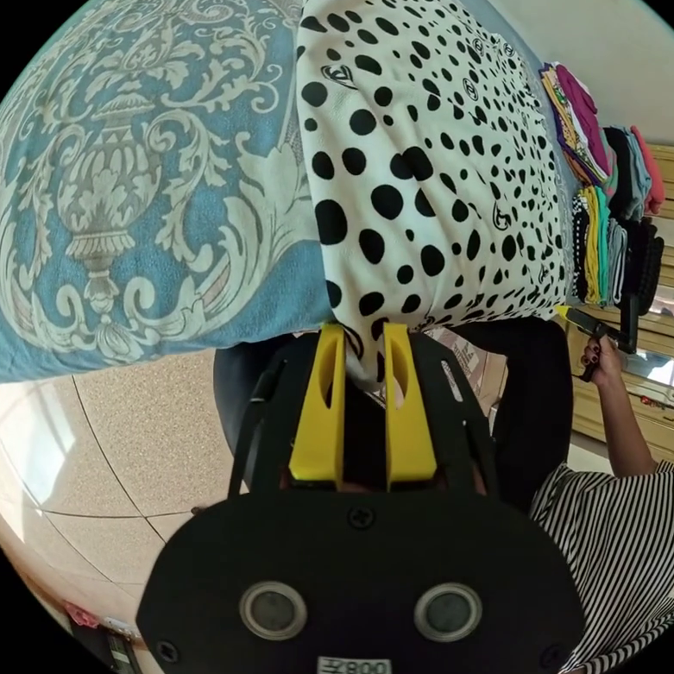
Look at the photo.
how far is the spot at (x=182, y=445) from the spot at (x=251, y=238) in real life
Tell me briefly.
Close to 122.5 cm.
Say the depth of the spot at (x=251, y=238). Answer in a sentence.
It's 19.5 cm away.
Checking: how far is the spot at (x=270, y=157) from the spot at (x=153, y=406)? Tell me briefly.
About 115.2 cm, straight-line.
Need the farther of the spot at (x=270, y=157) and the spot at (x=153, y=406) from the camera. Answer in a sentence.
The more distant is the spot at (x=153, y=406).
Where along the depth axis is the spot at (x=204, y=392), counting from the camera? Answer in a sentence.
The camera is 100.2 cm from the spot at (x=204, y=392).
